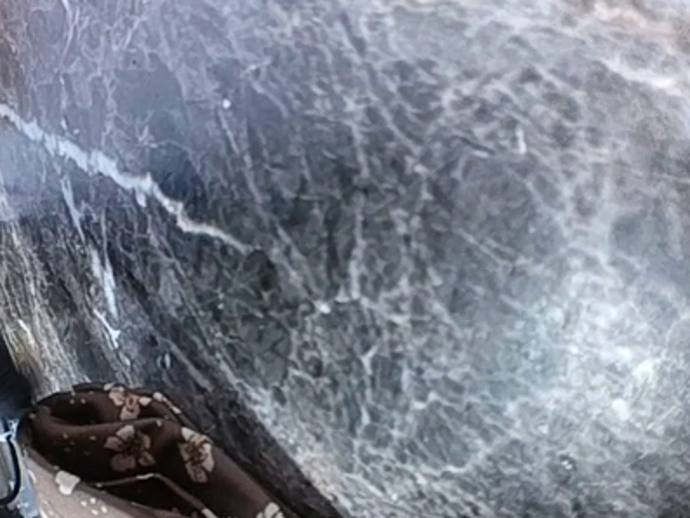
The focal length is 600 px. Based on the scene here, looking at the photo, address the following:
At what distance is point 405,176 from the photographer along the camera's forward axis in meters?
0.062

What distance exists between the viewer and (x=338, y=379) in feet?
0.261

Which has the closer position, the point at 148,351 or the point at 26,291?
the point at 148,351

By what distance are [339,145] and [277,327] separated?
3.2cm

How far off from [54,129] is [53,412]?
8.0 cm

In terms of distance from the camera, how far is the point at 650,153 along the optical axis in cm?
4.2

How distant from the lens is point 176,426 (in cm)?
10.9

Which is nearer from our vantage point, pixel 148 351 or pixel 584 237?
pixel 584 237

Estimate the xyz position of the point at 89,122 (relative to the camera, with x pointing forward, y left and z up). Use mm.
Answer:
(127, 59, 33)

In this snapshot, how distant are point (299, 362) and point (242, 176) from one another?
28 millimetres

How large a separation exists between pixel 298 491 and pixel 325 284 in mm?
41

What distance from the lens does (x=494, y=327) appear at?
58 mm

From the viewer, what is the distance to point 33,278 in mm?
214

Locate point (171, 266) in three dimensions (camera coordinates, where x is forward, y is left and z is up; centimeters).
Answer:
(11.1, 3.3, -0.1)

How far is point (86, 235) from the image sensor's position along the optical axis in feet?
0.483

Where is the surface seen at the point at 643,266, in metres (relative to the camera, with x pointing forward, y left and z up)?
(0.045, -0.025, 0.000)

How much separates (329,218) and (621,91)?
0.039 metres

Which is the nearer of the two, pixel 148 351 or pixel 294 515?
pixel 294 515

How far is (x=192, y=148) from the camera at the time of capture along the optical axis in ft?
0.308

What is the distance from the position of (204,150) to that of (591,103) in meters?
0.063

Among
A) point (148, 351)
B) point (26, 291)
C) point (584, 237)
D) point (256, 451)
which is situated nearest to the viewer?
point (584, 237)

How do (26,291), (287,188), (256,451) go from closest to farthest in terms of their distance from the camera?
(287,188) → (256,451) → (26,291)

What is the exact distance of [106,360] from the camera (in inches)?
6.30
